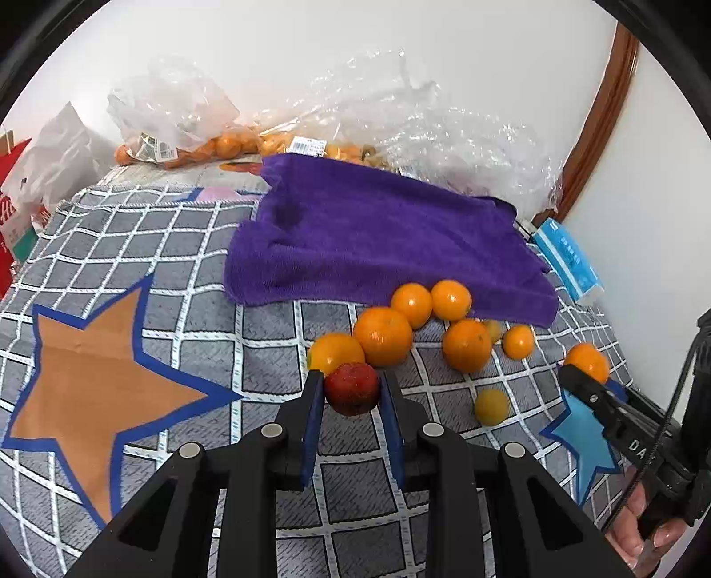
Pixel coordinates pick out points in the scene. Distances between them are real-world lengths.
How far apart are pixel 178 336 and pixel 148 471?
8.7 centimetres

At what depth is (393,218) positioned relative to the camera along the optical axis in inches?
12.38

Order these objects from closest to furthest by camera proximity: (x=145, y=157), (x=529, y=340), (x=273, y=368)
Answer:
1. (x=273, y=368)
2. (x=529, y=340)
3. (x=145, y=157)

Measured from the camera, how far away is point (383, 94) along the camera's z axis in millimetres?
333

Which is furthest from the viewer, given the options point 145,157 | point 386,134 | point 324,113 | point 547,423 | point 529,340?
point 386,134

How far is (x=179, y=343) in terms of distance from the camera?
0.146m

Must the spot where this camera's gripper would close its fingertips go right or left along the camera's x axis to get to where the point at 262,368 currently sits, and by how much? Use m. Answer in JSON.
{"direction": "left", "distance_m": 0.052}

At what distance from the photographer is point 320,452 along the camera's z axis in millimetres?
130

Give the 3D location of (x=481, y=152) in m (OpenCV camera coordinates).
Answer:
(0.203, -0.243, 0.339)

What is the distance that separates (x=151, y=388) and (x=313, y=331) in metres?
0.113

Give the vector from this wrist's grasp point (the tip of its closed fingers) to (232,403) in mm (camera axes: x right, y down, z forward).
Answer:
(-65, 17, 3)

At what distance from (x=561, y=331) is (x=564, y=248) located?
18.5 cm

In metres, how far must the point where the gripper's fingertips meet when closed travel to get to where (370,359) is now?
0.042

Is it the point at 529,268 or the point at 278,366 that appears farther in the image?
the point at 529,268

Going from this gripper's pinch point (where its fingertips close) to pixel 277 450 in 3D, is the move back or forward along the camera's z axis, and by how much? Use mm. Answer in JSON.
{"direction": "back", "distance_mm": 62}

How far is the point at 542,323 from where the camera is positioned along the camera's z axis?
10.39 inches

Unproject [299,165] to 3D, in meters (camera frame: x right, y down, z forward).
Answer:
(-0.062, -0.174, 0.295)

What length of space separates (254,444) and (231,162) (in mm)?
385

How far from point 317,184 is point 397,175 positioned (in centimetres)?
11.5

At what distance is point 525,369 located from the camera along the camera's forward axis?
219mm

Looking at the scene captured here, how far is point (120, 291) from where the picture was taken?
0.504 feet

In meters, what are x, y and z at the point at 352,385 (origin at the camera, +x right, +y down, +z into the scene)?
(0.001, 0.031, 0.107)

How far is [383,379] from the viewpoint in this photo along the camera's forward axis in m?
0.108

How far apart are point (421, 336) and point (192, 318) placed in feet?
0.555

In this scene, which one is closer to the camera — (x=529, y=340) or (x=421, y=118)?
(x=529, y=340)

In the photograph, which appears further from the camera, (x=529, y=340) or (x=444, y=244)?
(x=444, y=244)

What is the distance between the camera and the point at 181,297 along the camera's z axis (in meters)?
0.167
